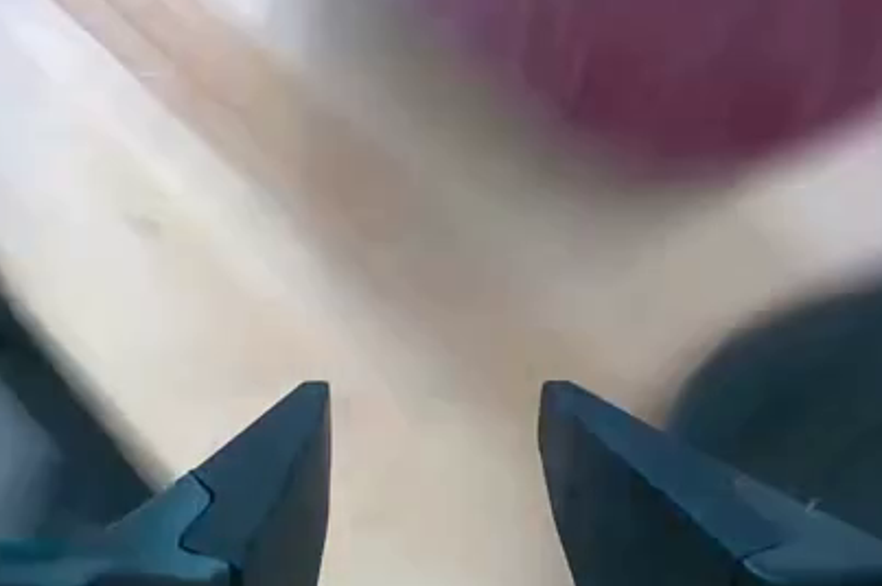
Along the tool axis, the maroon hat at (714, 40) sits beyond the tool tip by 6 cm.
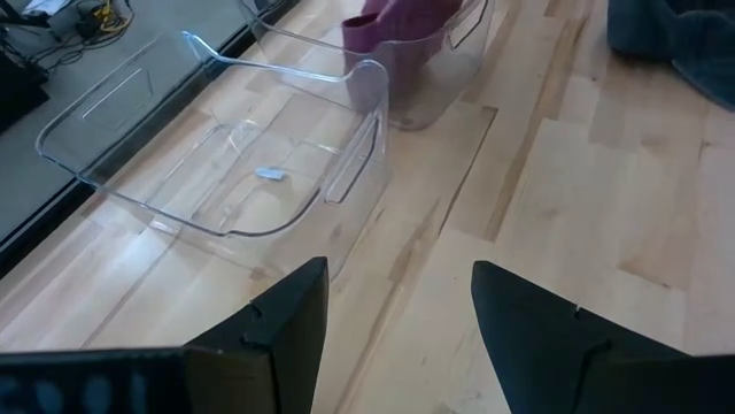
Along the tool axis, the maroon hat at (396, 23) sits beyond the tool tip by 26 cm.
